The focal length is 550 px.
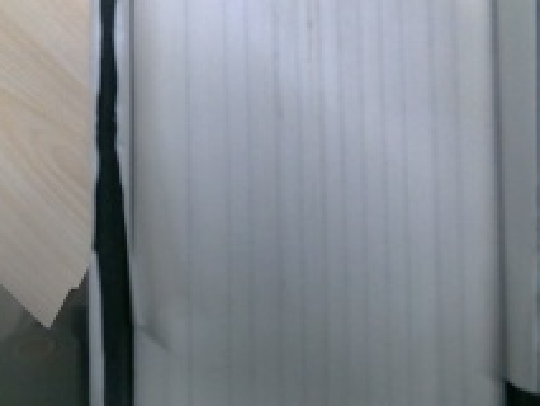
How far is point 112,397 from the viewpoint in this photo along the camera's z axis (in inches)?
2.44

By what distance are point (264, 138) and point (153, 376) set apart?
0.030 m

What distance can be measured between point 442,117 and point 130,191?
3.6cm

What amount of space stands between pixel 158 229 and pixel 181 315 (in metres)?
0.010

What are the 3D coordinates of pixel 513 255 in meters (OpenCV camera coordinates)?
(0.027, 0.006, 0.064)

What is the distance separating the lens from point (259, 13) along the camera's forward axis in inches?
2.47

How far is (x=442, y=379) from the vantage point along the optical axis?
0.063m

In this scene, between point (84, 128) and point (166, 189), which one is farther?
point (84, 128)

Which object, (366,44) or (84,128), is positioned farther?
(84,128)

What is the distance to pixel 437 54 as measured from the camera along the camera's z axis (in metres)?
0.064

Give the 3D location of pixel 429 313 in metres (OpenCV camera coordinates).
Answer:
(0.018, 0.012, 0.063)

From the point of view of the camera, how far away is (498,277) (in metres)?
0.064

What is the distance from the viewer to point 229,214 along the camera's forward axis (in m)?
0.062

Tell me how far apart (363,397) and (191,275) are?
2.4 cm

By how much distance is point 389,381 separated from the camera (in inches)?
2.47

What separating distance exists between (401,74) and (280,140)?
0.015 m

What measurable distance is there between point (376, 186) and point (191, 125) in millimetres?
22

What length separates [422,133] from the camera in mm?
64

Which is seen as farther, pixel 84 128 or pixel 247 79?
pixel 84 128

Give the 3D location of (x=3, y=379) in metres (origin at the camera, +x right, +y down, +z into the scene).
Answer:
(-0.034, 0.023, 0.067)

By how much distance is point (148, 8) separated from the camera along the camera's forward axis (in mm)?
62
